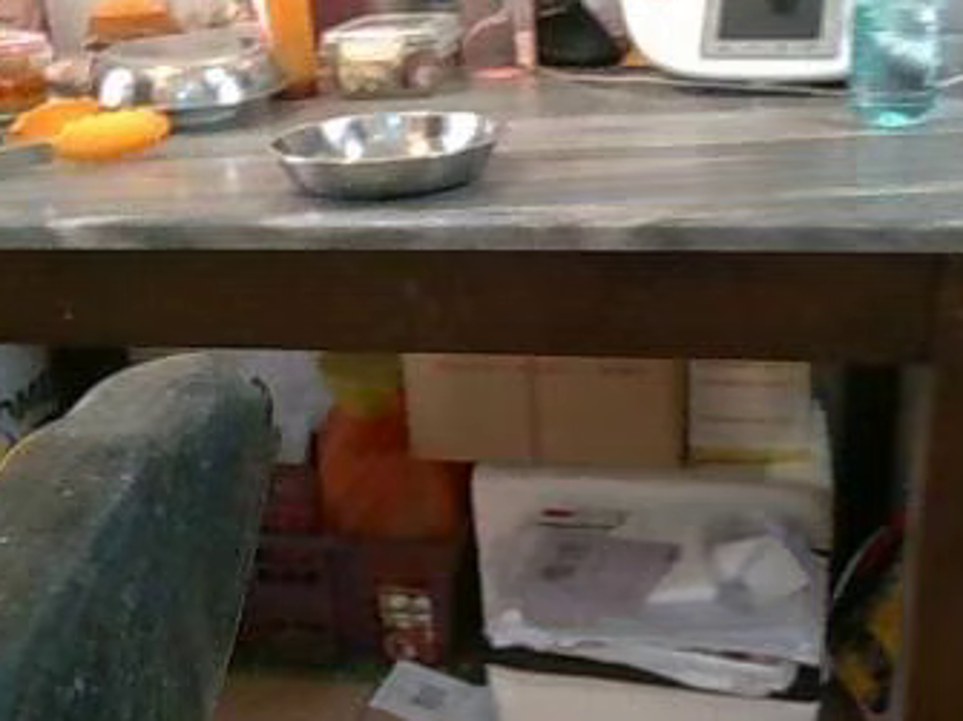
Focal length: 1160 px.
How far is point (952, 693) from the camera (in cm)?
80.1
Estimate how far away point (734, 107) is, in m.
0.972
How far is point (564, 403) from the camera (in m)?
1.270
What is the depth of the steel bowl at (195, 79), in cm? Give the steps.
True size ≈ 15.1 cm
Opposite edges: (95, 94), (274, 68)
Size in pixels = √((274 − 95)² + (94 − 68)²) = 181 px
Distance from the camera = focal length × true size ÷ size in pixels = 1160 × 15.1 ÷ 181 = 96.8 cm
